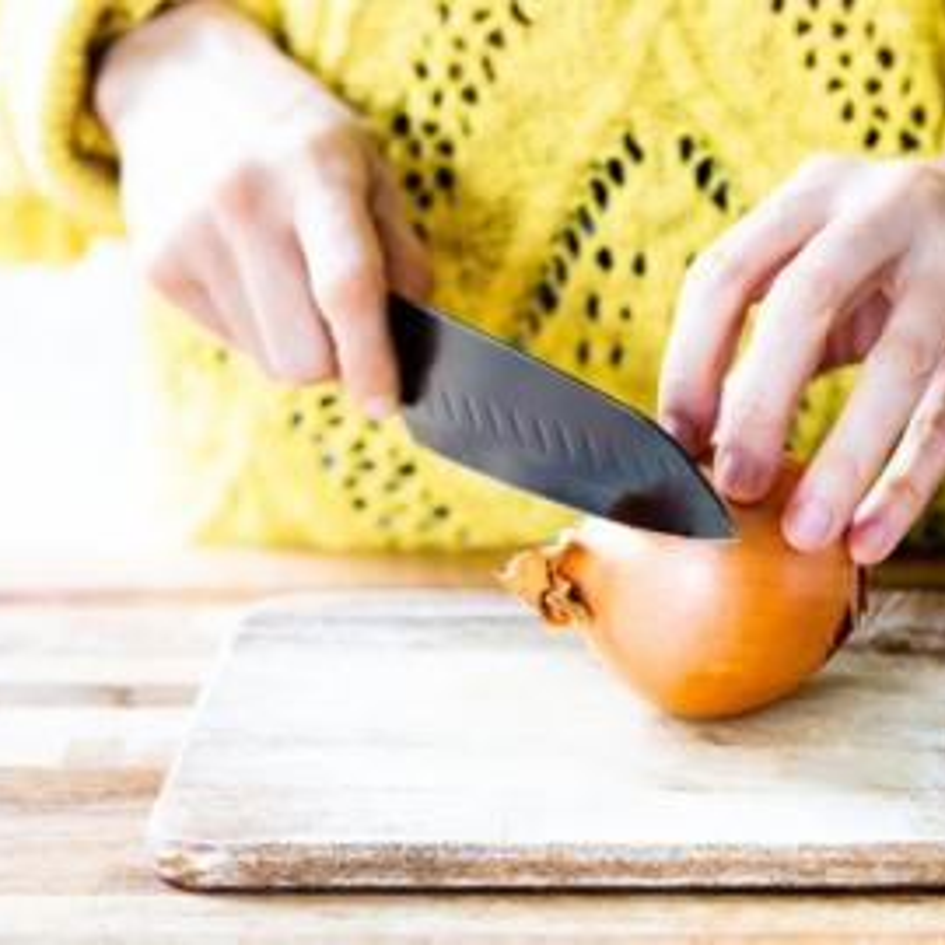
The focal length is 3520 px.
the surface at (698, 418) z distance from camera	1.029 m
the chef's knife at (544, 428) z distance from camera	1.023 m
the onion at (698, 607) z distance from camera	1.022 m
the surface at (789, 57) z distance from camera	1.124 m
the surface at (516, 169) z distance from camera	1.139 m
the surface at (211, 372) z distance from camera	1.202 m
